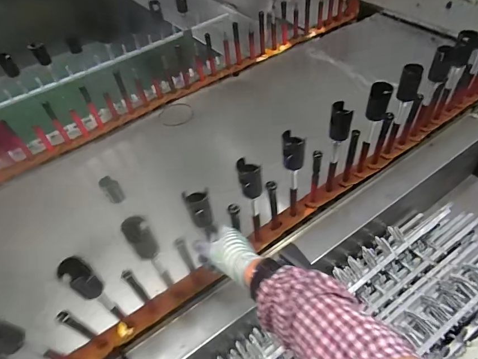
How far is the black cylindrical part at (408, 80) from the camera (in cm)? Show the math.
Edge pixels: (414, 63), (404, 102)
Real size ≈ 8.6 cm
Size in pixels = √((414 − 404)² + (102 − 63)²) = 40 px
Focal length ≈ 340 px
Distance = focal length × real size / size in pixels = 340 × 8.6 / 40 = 73.1 cm
